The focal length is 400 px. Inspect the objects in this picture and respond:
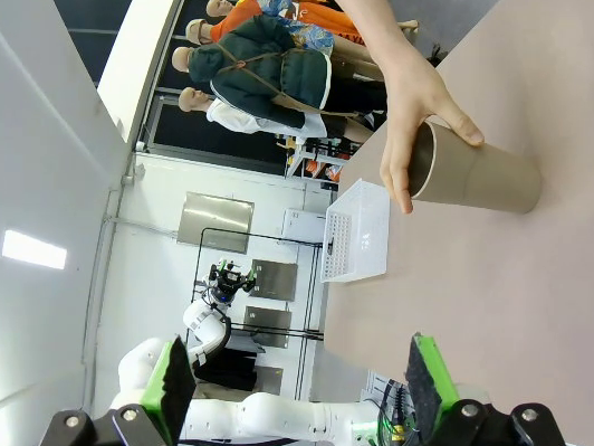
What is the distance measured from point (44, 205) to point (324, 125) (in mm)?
2030

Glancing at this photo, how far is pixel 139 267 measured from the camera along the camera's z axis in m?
4.202

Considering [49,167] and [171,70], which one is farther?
[171,70]

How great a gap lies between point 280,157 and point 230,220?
3.066ft

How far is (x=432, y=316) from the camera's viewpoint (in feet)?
2.044

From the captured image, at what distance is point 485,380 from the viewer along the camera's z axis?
0.457 m

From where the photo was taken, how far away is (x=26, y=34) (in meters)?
1.680

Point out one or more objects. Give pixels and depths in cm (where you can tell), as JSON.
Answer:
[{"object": "cup", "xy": [482, 178], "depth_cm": 39.5}, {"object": "basket", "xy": [358, 230]}]

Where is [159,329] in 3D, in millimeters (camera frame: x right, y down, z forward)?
(-1481, 1141, 4112)

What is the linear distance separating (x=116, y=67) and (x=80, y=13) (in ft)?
3.059

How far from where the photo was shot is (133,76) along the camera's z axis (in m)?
4.132

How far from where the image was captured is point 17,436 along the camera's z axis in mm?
2165

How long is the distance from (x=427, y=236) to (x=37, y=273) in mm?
2820

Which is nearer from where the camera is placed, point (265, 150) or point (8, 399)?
point (8, 399)

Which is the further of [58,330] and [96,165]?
[96,165]

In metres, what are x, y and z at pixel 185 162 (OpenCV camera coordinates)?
(-1.262, -0.686, 4.484)

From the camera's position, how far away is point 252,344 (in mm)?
4011

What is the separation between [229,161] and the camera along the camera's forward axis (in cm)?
454.5
